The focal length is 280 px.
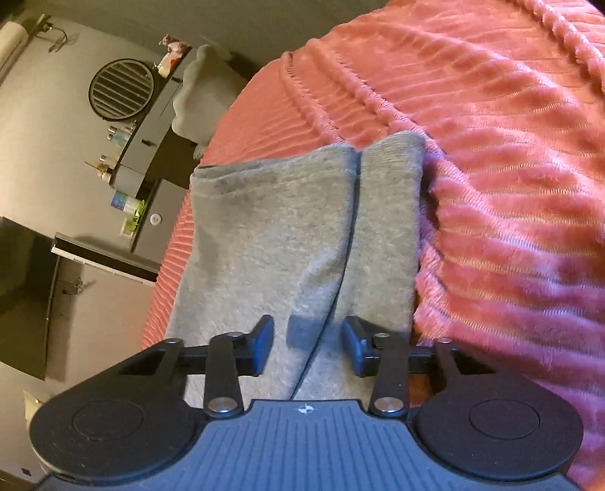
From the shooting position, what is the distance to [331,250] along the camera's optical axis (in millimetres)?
162

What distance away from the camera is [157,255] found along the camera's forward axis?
4.370 feet

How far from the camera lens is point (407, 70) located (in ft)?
0.550

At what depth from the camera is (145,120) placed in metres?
1.176

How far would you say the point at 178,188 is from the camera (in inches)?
52.85

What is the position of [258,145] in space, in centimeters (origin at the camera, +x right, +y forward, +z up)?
(-5.8, 32.0, 13.6)

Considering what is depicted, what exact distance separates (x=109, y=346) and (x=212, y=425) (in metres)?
2.098

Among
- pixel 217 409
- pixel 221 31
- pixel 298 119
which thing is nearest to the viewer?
pixel 217 409

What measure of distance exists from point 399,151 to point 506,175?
0.055 meters

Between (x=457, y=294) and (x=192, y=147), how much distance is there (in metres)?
1.598

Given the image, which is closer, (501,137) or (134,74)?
(501,137)

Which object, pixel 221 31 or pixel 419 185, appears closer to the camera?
pixel 419 185

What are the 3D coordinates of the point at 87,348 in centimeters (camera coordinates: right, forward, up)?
(-150.8, 145.5, -61.4)

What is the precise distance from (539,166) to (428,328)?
9.0 cm

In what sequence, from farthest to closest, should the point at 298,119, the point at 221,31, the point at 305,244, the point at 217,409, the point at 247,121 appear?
1. the point at 221,31
2. the point at 247,121
3. the point at 298,119
4. the point at 305,244
5. the point at 217,409

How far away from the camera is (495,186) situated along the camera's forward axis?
0.108 metres

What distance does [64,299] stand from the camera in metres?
1.348

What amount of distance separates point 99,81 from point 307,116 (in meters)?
1.883

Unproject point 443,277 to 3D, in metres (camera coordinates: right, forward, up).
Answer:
(0.061, 0.117, -0.008)

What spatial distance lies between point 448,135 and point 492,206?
0.171 feet

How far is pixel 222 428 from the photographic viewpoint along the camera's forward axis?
5.0cm

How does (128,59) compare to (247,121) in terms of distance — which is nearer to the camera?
(247,121)

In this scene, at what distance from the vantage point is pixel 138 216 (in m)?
1.365
